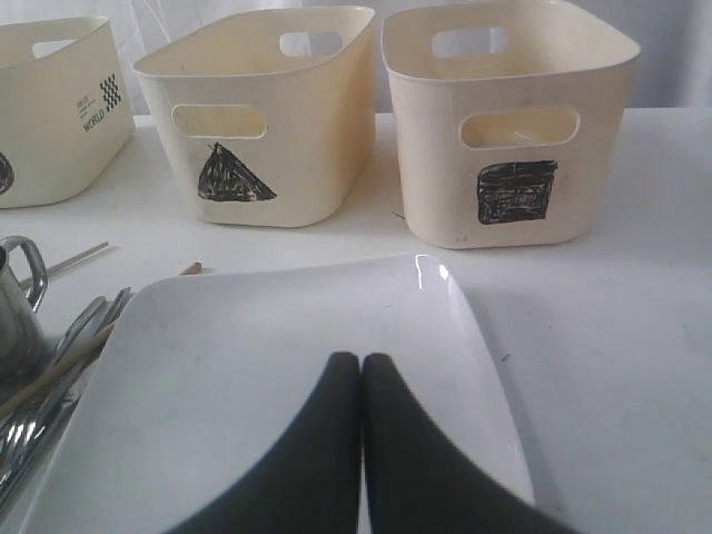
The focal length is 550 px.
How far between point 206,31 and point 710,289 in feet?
1.480

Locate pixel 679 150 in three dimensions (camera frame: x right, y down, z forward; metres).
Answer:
(0.295, -0.085, 0.502)

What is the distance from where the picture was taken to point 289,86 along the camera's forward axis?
1.184 ft

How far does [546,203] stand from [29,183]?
0.447 metres

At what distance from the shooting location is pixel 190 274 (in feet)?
1.327

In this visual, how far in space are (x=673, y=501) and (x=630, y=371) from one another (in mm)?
75

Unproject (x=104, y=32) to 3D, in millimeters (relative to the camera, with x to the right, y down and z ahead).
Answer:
(-254, -214, 561)

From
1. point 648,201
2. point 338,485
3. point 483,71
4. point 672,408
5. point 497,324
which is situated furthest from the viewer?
point 483,71

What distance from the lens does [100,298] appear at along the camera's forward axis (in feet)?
1.291

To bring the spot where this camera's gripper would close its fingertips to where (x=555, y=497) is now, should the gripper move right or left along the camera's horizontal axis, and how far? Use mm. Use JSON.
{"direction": "right", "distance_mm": 88}

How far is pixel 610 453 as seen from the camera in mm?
264

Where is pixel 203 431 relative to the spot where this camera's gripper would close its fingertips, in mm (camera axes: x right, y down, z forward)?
(-81, 64, 170)

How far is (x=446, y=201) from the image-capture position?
0.376 m

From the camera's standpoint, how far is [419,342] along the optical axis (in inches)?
12.93

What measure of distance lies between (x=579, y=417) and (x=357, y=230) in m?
0.219

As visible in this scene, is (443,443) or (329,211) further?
(329,211)

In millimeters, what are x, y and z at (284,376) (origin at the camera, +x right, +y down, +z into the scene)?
(-40, 76, 316)

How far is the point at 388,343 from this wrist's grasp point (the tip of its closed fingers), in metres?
0.212

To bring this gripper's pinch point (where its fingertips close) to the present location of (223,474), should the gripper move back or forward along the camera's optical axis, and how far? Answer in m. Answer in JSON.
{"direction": "forward", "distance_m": 0.148}

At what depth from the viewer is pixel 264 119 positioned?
1.244ft

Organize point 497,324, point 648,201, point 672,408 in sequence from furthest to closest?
point 648,201 → point 497,324 → point 672,408

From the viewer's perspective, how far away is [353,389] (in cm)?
9.7

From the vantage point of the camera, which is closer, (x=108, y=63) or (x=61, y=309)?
(x=61, y=309)

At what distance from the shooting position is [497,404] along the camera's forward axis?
0.278 meters

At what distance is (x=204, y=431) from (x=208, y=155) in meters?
0.206

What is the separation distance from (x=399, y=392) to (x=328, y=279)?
0.276 metres

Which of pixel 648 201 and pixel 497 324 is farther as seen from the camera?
pixel 648 201
